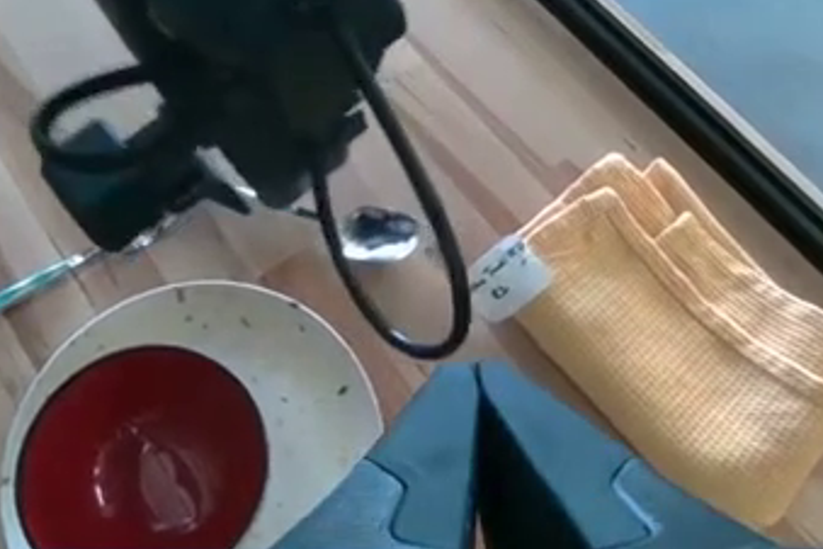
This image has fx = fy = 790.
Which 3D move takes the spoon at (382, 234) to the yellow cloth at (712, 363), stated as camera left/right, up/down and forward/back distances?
right: 0.180 m, then down: 0.071 m, then back: 0.055 m
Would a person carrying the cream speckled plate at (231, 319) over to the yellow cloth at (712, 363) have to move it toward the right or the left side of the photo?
right
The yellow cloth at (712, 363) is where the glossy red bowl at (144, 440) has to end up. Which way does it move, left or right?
right
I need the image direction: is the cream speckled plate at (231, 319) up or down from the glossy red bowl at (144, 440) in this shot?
up
